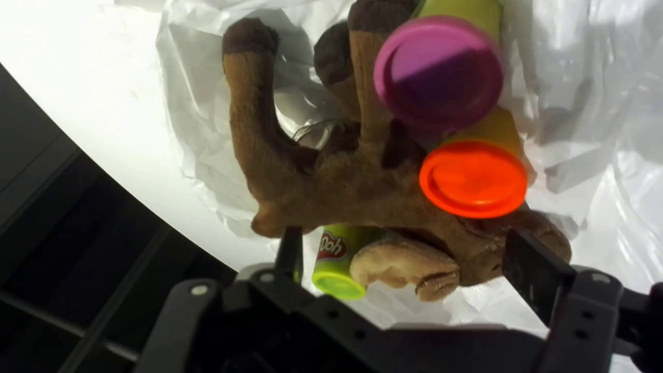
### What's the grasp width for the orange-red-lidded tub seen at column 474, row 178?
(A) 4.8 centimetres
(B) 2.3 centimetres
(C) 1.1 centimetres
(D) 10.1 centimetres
(A) 4.8 centimetres

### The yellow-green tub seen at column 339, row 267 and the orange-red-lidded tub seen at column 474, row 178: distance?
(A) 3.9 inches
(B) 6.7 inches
(A) 3.9 inches

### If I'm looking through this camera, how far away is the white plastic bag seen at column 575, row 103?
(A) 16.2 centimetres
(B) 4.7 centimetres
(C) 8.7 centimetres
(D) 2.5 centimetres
(A) 16.2 centimetres

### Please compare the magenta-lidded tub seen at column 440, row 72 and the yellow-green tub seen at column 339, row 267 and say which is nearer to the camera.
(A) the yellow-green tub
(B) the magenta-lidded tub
(B) the magenta-lidded tub

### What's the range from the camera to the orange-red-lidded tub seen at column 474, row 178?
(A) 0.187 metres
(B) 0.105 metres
(A) 0.187 metres

